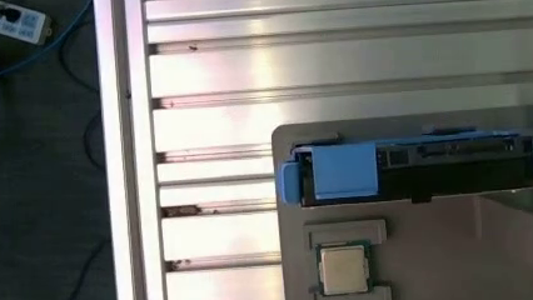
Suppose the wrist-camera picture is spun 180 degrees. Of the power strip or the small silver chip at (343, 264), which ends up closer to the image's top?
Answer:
the small silver chip
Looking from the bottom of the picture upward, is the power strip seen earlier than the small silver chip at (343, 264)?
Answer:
no
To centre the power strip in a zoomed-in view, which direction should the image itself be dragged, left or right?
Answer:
right
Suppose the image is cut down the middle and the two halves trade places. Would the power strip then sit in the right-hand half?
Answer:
yes
